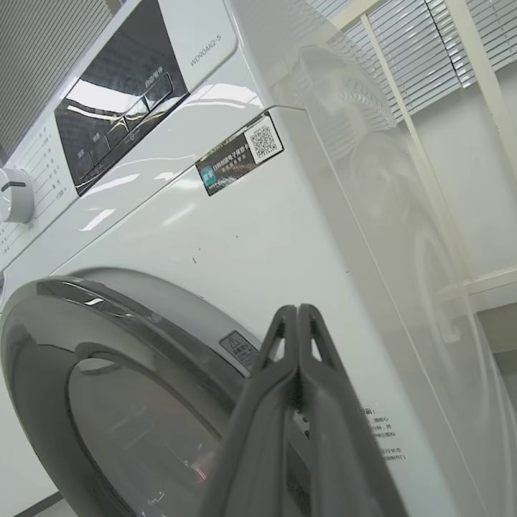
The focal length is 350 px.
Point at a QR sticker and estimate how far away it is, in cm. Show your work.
Position in the image: (266, 146)
Endpoints: (255, 124), (270, 156)
Span in the image = √((270 − 255)² + (156 − 124)²) = 35 px
Physical span ≈ 2.0 cm
Depth = focal length × physical span / span in the image = 350 × 2.0 / 35 = 20.0 cm
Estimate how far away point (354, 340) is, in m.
0.212
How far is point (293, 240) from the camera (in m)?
0.211
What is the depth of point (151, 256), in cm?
26.9
